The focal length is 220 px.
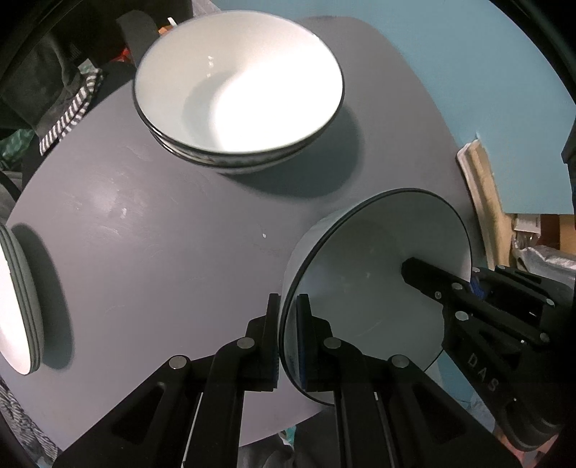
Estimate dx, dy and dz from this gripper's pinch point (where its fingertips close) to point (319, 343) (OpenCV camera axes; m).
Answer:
(0.012, 0.002, -0.056)

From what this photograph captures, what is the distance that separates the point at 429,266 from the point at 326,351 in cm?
7.6

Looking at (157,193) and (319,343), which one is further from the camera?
(157,193)

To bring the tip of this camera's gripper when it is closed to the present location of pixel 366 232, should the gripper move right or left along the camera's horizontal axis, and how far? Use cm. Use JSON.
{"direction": "right", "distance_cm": 4.5}

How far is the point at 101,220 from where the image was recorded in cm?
12.6

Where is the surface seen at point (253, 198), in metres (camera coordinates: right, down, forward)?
(-0.023, -0.031, 0.149)

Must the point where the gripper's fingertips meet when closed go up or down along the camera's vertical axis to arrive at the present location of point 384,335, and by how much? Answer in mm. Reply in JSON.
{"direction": "down", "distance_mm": 27}

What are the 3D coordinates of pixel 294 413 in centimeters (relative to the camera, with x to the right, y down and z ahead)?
(0.7, 16.1, 16.5)

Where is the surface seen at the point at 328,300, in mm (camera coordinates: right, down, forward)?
(25, 33, 126)

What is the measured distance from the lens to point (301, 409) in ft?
0.546

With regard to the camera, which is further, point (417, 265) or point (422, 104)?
point (422, 104)

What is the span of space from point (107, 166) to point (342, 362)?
7.75 inches

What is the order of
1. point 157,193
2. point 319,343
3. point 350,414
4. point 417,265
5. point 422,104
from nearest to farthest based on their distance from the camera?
point 350,414
point 319,343
point 417,265
point 157,193
point 422,104

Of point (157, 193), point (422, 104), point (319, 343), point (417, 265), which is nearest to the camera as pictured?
point (319, 343)

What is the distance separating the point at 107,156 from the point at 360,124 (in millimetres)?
212

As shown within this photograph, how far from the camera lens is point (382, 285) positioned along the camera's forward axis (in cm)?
13.0

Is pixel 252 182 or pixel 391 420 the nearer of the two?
pixel 391 420

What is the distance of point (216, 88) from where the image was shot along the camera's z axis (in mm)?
117

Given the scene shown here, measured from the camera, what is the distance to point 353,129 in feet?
0.524

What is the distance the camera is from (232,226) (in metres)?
0.147

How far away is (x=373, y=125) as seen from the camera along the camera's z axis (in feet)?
0.535

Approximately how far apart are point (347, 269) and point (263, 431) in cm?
18.4

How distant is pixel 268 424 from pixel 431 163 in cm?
30.4

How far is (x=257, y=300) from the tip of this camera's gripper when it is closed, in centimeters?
3.1

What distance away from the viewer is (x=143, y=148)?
130 millimetres

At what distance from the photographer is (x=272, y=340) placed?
0.076 m

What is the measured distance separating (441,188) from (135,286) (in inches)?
11.37
